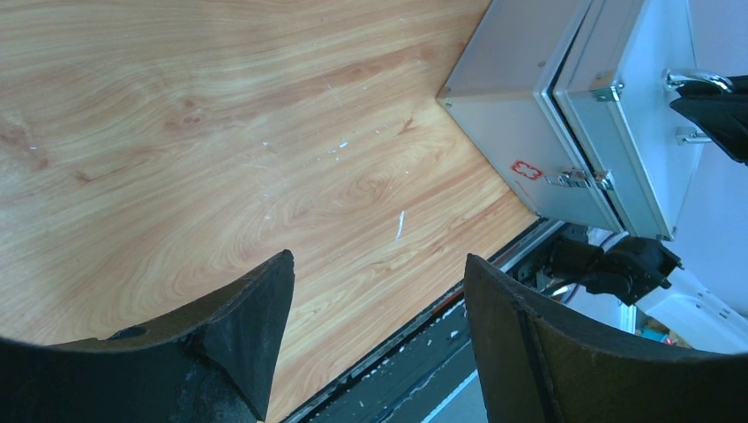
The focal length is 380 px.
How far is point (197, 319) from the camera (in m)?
0.082
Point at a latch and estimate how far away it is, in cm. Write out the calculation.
Pixel: (572, 178)
Edge pixels: (548, 176), (612, 181)
Size in pixels = √((612 - 548)² + (181 - 176)²) = 64 px
Physical size ≈ 6.4 cm
Distance from the camera = focal length × physical size / size in pixels = 380 × 6.4 / 64 = 38.0 cm
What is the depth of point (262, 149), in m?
0.292
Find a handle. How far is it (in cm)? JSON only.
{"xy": [678, 77], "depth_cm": 32.6}
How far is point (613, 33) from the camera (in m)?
0.289
